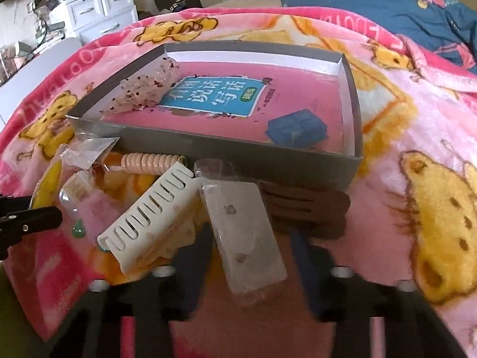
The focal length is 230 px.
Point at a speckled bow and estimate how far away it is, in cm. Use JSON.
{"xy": [144, 90], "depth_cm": 23.1}
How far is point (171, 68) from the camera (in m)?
0.239
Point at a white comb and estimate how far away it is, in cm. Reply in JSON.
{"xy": [144, 214], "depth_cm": 11.5}
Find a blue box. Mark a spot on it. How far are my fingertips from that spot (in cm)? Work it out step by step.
Where the fingertips would meet: pixel (254, 235), depth ≈ 12.9 cm
Blue box: pixel (296, 130), depth ≈ 16.9 cm
Ahead = object depth - fingertip depth = 16.9 - 12.9 = 4.0 cm
Right of the fingertips ≈ 3.3 cm
Down from the fingertips ≈ -7.0 cm
Total distance = sqrt(ahead^2 + right^2 + down^2) = sqrt(4.0^2 + 3.3^2 + (-7.0)^2) = 8.7 cm
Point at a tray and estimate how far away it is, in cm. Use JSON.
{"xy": [218, 149], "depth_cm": 15.5}
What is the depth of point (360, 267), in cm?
12.0
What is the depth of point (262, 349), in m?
0.093
